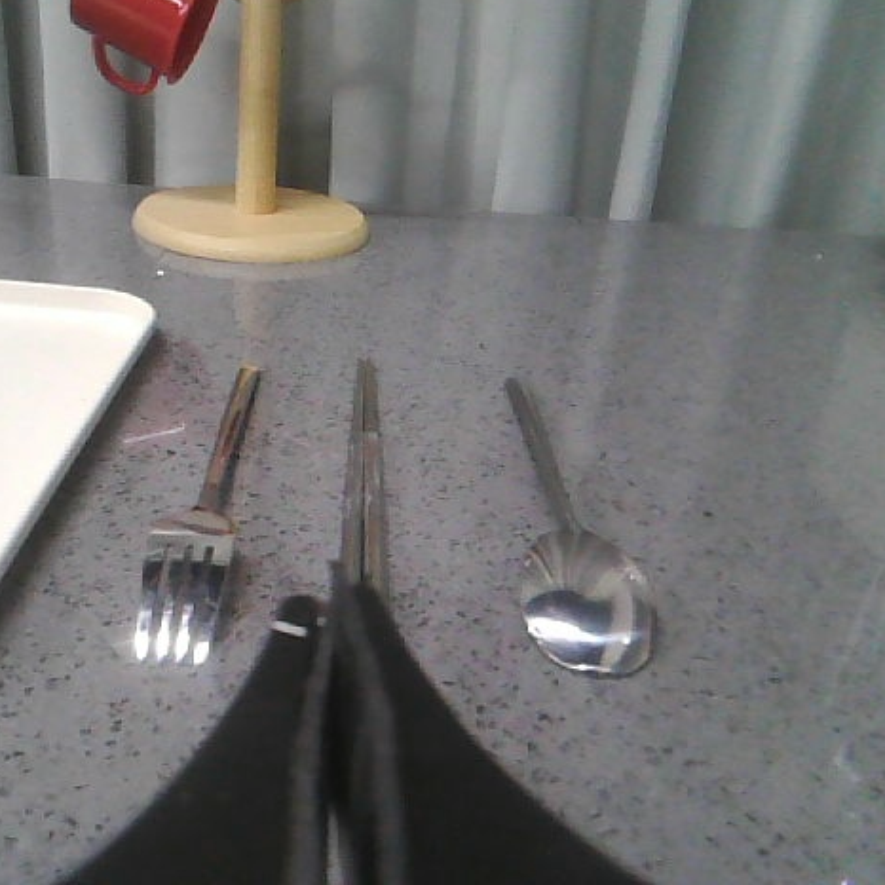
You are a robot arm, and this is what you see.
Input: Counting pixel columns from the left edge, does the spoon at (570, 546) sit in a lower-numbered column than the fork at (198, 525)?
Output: no
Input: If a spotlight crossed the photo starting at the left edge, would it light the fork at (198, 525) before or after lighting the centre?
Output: before
